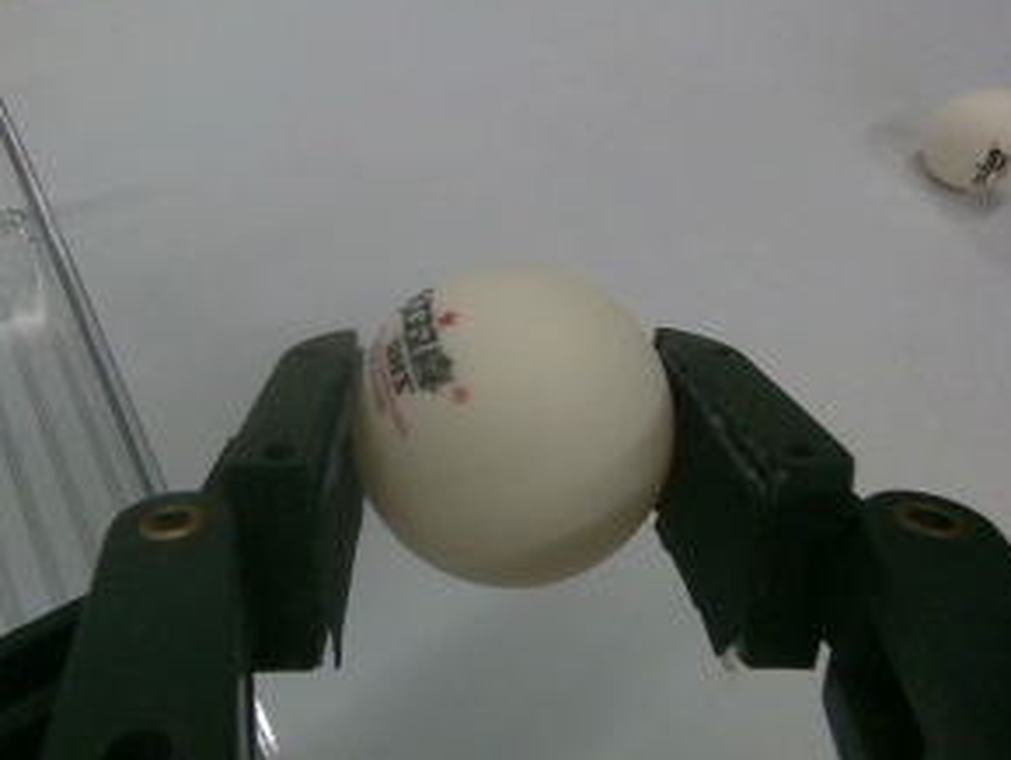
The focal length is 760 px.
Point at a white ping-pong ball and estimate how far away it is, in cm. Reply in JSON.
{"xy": [984, 130], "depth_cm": 29.1}
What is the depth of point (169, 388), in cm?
21.7
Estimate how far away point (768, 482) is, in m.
0.068
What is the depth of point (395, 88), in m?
0.304
